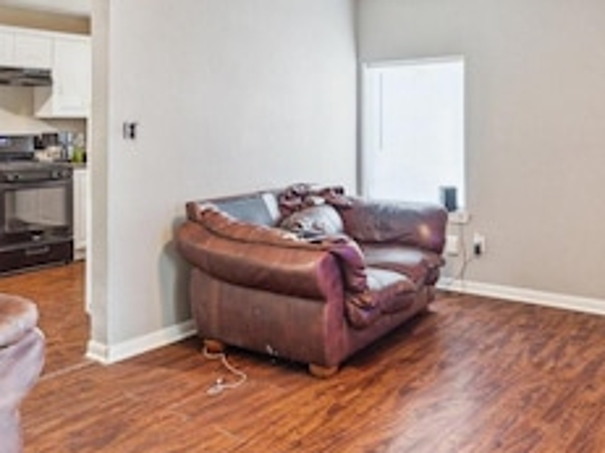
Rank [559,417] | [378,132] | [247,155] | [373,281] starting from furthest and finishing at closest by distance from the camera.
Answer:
1. [378,132]
2. [247,155]
3. [373,281]
4. [559,417]

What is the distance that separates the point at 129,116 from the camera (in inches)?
142

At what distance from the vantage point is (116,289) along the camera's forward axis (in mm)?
3694

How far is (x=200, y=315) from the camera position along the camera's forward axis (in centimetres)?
385

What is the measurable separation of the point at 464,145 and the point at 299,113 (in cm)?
130

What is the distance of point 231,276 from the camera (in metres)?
3.61

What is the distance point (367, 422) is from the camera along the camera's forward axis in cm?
299

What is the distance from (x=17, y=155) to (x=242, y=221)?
3.10 m

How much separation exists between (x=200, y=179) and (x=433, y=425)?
6.71ft

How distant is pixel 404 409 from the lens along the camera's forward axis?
10.2ft

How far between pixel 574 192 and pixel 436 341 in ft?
5.04

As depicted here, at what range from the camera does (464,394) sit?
3296 mm

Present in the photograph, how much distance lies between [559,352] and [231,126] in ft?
7.94

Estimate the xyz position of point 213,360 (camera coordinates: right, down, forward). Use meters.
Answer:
(-0.52, 0.71, 3.73)

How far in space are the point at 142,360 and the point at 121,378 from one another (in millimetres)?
281

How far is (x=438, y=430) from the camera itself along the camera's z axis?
293 centimetres

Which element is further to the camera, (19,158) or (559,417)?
(19,158)

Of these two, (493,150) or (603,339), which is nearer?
(603,339)

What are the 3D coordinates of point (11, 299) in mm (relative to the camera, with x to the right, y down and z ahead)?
(-965, 223, 2120)

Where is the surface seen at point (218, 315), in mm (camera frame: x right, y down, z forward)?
(-493, 469, 3745)

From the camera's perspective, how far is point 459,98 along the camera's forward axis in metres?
5.05

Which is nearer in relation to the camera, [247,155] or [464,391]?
[464,391]

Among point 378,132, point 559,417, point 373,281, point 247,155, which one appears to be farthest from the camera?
point 378,132
